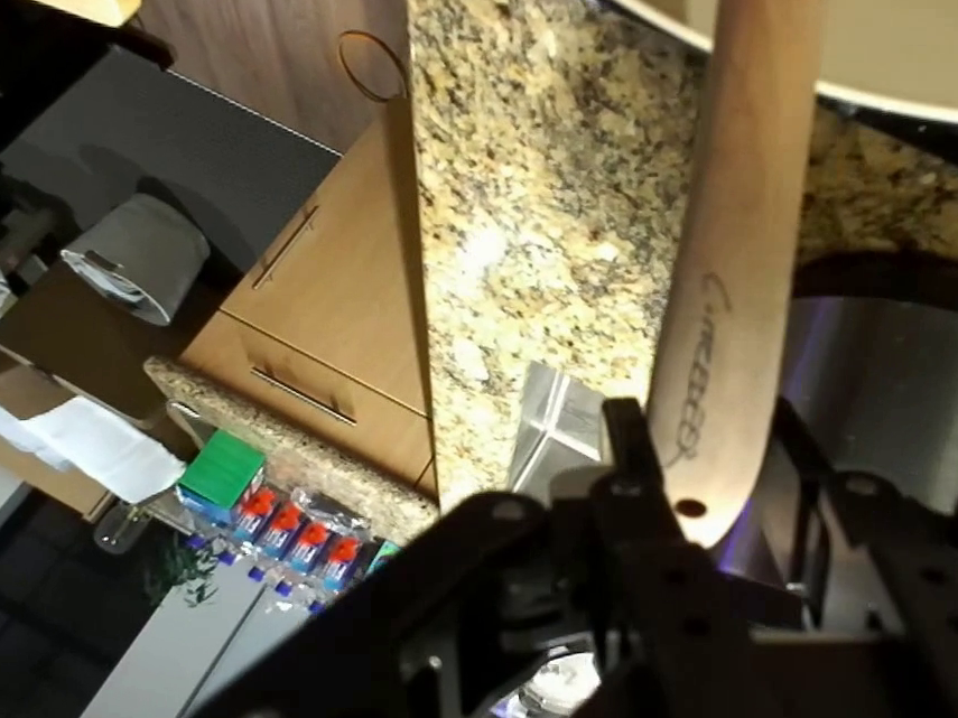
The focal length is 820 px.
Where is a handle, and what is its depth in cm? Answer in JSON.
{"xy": [712, 400], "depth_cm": 15.4}
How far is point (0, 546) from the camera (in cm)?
482.6
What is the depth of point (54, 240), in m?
3.85
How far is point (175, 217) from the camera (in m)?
3.04
